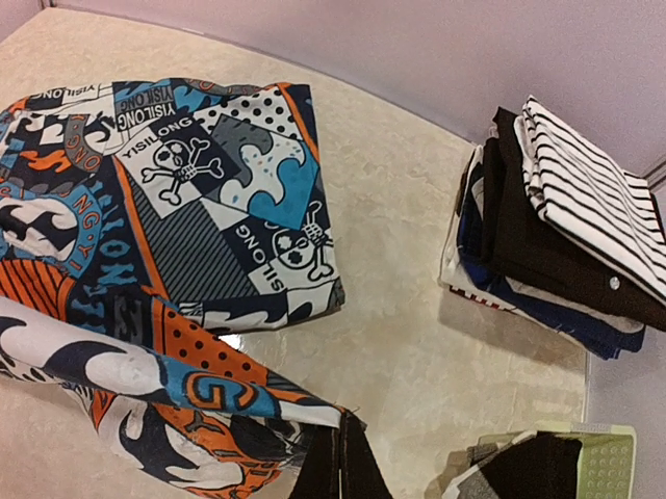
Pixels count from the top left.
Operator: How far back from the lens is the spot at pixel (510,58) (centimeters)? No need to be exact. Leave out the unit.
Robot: 39
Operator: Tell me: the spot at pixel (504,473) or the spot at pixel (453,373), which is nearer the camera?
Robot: spot at pixel (504,473)
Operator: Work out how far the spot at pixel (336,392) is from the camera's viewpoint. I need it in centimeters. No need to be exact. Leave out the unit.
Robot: 31
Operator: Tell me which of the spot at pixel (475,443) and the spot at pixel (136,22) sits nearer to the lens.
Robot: spot at pixel (475,443)
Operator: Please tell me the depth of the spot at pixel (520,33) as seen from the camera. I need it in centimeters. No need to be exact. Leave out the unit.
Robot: 36
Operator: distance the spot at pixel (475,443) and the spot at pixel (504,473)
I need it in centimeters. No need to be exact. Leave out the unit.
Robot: 9
